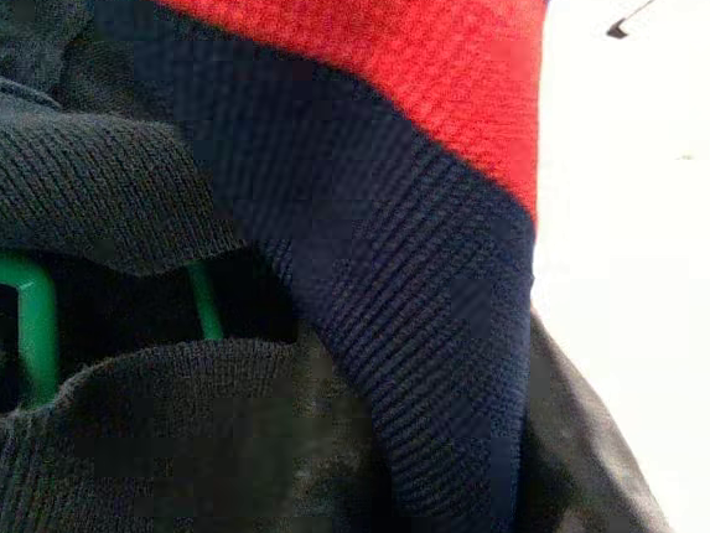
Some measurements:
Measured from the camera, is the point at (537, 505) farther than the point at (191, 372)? No.
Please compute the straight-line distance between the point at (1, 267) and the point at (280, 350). About 4.2cm.
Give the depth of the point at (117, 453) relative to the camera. About 7.3cm.
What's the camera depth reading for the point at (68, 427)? About 7.1cm.
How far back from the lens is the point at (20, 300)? About 7.7cm.
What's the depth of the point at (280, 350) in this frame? About 7.4cm.
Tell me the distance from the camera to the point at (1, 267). About 7.5cm.
